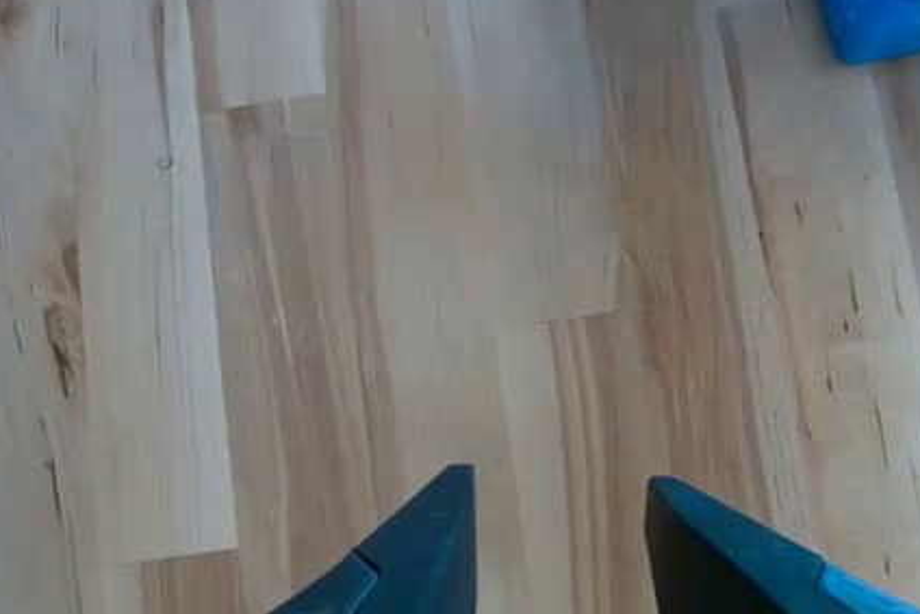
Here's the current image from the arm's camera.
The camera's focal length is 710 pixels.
Input: How far to the left or right of where the gripper is pointing is the blue basket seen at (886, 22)? In inches, please.
Output: right: 3.6 inches
Input: In gripper-forward terms, how far away is the blue basket from the tips? In inches, please.
Output: 4.7 inches
